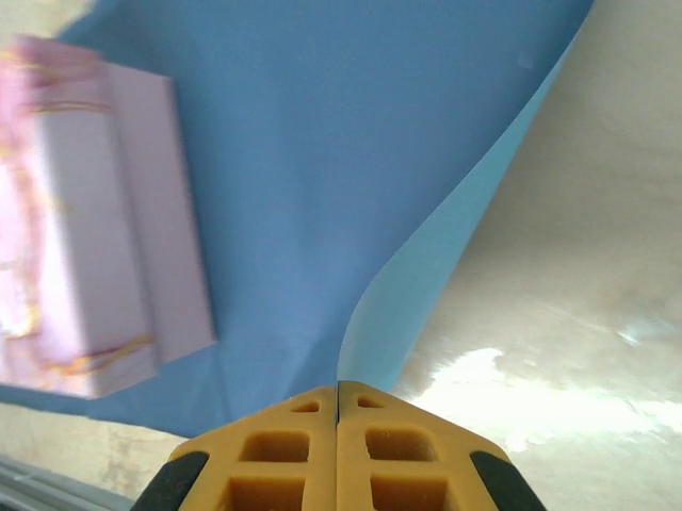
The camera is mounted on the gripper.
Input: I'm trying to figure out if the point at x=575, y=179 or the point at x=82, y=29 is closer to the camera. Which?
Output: point at x=575, y=179
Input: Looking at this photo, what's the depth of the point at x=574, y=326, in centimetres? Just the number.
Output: 13.6
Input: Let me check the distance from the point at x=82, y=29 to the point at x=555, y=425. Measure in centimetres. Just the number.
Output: 33.0
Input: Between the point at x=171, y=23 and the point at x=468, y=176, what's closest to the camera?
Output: point at x=468, y=176
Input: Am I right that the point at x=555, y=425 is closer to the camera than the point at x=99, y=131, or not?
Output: Yes.
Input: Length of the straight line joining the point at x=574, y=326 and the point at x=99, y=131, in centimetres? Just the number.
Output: 20.8
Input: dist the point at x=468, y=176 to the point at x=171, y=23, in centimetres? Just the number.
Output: 17.6
